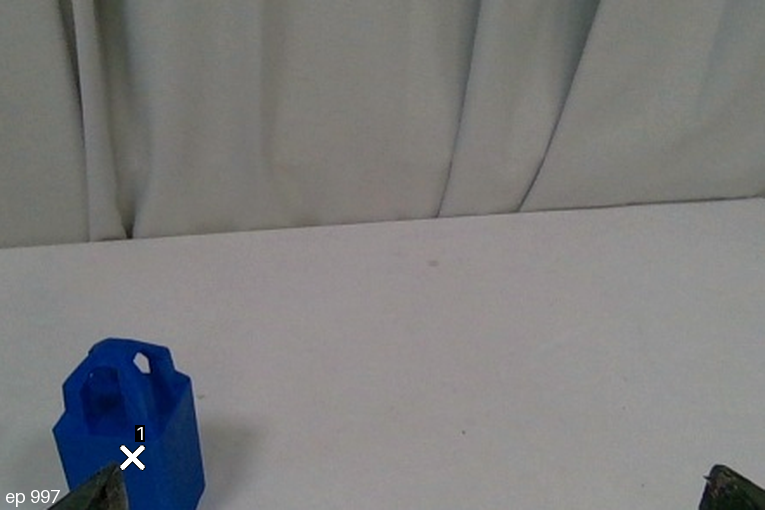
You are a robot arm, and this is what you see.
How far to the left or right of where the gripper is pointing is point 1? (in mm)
Left 95 mm

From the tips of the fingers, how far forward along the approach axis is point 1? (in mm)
143 mm

